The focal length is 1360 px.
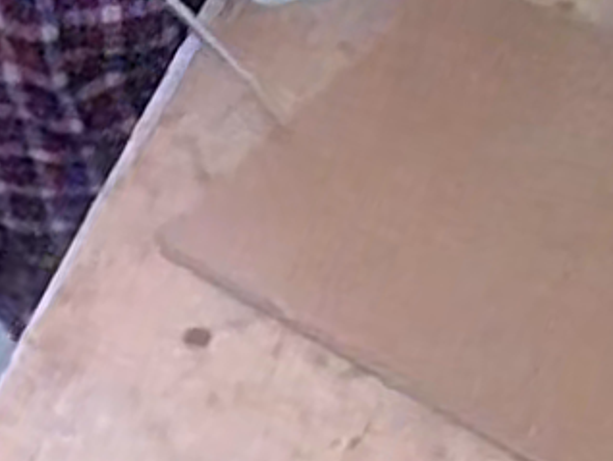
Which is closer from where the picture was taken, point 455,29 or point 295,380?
point 295,380

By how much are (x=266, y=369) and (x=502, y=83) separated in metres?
0.197

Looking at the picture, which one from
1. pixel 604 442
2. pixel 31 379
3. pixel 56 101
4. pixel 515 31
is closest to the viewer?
pixel 604 442

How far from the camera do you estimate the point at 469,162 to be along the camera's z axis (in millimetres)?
621

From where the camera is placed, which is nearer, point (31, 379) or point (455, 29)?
point (31, 379)

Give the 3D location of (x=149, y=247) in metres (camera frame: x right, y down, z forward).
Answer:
(-0.069, 0.008, 0.604)

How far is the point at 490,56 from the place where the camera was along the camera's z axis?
0.668 metres

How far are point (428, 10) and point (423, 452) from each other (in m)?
0.271

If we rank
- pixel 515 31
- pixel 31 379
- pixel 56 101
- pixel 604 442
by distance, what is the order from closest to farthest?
pixel 604 442 → pixel 31 379 → pixel 515 31 → pixel 56 101

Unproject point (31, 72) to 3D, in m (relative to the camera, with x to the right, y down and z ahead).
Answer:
(-0.153, -0.089, 0.765)

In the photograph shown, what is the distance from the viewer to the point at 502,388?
1.720 ft

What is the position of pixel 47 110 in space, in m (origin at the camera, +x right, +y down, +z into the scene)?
(-0.150, -0.069, 0.790)

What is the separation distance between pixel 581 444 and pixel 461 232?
0.122 meters

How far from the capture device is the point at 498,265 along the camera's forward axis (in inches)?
22.46

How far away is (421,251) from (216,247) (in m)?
0.089

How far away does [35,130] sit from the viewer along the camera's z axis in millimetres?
802

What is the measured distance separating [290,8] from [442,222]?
176 millimetres

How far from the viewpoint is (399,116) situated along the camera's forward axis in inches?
25.65

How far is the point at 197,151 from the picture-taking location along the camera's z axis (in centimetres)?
64.1

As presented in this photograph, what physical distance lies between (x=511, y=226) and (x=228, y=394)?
0.143m

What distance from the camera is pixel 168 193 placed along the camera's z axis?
627mm

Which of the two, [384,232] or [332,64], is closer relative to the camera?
[384,232]

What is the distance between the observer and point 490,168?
61.5 centimetres
